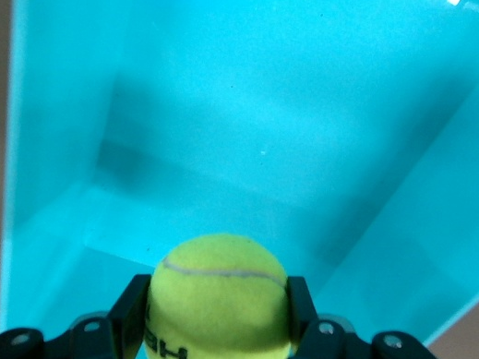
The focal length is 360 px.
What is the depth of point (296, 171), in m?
0.276
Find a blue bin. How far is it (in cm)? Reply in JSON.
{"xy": [326, 101], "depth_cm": 24.7}
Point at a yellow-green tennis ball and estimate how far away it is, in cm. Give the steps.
Pixel: (217, 306)
Opposite edges: (147, 308), (287, 308)
Size in pixels = 287 - 147 = 140 px
Real size ≈ 5.4 cm
Distance from the camera = focal length · real size / size in pixels = 360 · 5.4 / 140 = 13.9 cm
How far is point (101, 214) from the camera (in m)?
0.298
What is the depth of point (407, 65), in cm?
23.4
